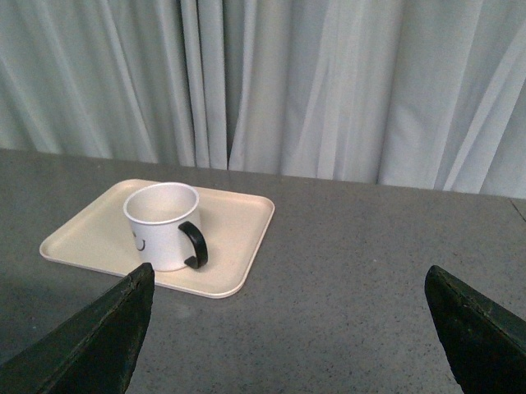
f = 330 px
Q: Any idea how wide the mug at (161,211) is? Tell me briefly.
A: Best guess: 0.086 m.
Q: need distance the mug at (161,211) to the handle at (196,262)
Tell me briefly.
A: Around 0.105 m.
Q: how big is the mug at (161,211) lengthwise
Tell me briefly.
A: 0.123 m or so.
